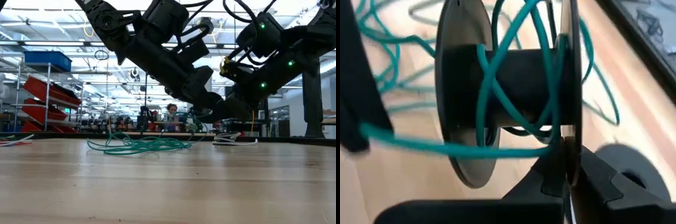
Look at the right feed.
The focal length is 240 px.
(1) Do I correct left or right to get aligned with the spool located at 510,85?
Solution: It's left for the spool located at 510,85.
